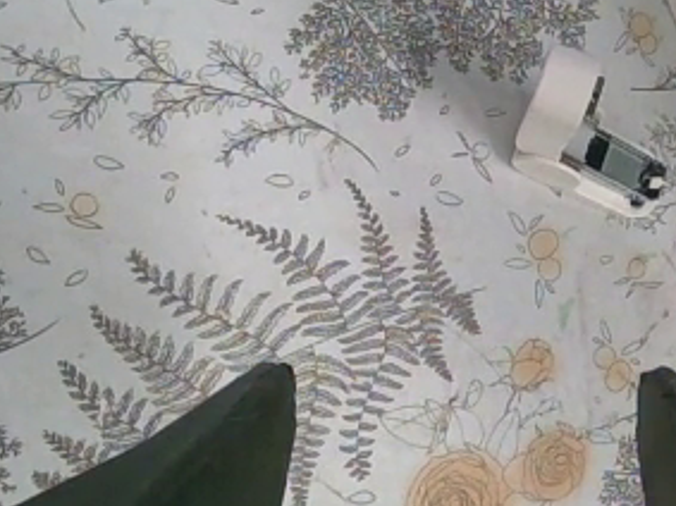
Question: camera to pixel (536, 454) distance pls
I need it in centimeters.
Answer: 33.5

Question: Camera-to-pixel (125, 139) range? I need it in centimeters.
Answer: 28.9

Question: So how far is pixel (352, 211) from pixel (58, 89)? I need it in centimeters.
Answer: 9.5

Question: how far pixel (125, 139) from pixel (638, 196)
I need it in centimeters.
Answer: 17.8

